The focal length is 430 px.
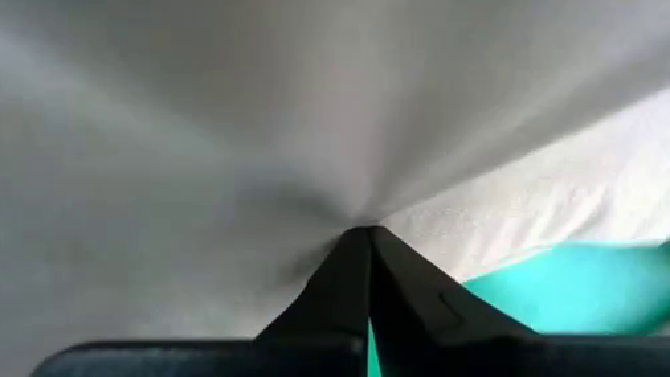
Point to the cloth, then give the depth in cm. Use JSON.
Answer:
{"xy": [362, 142], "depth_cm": 11.9}

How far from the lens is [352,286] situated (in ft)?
0.240

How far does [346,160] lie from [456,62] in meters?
0.040

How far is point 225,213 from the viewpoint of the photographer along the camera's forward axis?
0.112 meters

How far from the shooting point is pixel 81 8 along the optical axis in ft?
0.259

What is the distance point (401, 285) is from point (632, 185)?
0.474ft

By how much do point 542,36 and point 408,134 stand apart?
1.81 inches

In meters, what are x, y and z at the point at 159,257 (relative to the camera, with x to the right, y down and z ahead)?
(-0.045, 0.018, 0.109)

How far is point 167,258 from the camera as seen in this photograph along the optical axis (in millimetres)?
110

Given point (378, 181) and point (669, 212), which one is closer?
point (378, 181)

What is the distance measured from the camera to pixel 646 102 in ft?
0.494

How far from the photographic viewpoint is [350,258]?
0.085 m

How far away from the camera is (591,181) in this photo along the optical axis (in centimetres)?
16.2

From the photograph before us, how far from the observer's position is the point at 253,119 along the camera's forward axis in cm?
10.4

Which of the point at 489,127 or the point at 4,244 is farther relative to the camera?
the point at 489,127

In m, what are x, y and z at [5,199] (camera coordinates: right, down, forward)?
(-0.072, 0.002, 0.090)

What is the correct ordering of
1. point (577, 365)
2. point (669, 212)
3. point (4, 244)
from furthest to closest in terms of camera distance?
point (669, 212), point (4, 244), point (577, 365)

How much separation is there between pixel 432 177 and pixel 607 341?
10.0cm
